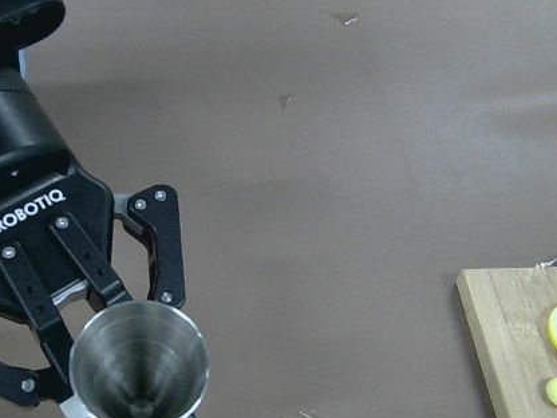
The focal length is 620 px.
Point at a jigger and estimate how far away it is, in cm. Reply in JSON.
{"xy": [138, 369], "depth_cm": 25.7}
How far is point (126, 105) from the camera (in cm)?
60.9
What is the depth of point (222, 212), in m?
0.536
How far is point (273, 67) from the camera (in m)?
0.638
